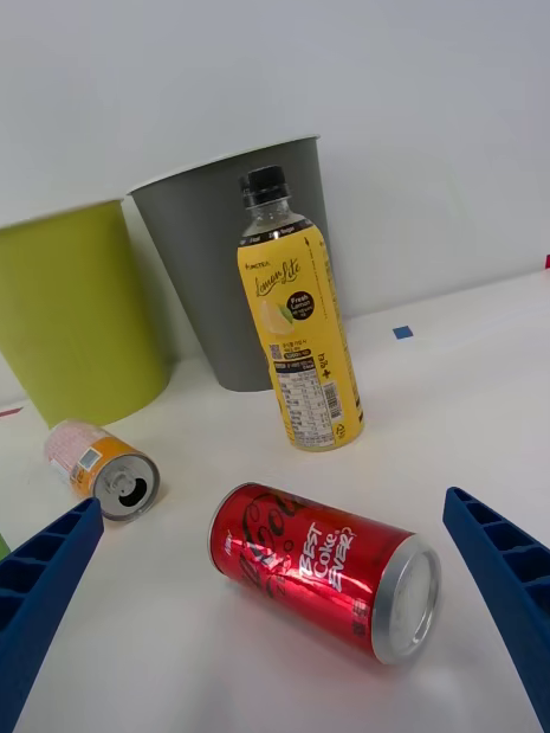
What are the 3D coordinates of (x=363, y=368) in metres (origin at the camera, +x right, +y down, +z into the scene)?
(0.092, 0.002, 0.483)

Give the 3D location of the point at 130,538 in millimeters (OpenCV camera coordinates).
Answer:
(-102, 121, 325)

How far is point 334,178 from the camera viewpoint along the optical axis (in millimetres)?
588

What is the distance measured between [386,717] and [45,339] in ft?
1.501

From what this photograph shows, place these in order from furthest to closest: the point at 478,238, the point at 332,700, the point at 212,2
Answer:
1. the point at 478,238
2. the point at 212,2
3. the point at 332,700

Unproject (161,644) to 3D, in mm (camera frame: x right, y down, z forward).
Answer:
(-58, 143, 235)

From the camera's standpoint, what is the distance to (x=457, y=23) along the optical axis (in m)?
0.522

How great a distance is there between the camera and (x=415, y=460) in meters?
0.321

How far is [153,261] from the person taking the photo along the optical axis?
0.617m

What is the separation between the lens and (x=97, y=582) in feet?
0.959

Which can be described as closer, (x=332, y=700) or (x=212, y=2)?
(x=332, y=700)

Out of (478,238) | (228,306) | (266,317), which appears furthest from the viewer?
(478,238)

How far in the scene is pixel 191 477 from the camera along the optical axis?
378 mm

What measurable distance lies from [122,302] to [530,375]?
419 millimetres

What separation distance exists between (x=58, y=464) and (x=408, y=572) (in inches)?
12.00

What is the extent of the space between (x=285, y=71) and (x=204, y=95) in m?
0.099

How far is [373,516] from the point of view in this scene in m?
0.280

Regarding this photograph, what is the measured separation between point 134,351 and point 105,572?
0.294 meters

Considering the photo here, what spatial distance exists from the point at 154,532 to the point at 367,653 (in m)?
0.187

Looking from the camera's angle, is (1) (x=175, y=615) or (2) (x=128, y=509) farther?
(2) (x=128, y=509)

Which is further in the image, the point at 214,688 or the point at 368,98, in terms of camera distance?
the point at 368,98

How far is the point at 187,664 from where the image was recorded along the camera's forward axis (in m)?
0.221

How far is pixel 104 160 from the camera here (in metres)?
0.578
